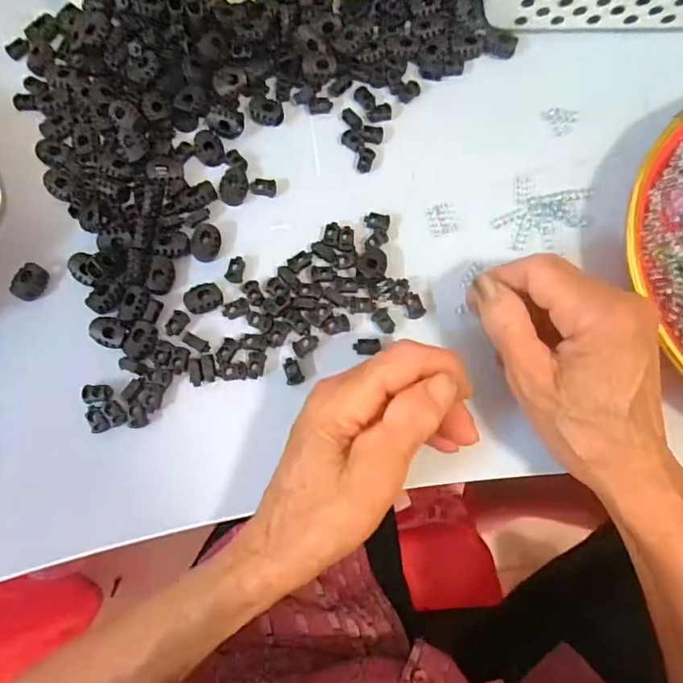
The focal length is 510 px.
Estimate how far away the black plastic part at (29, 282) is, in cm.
29.8
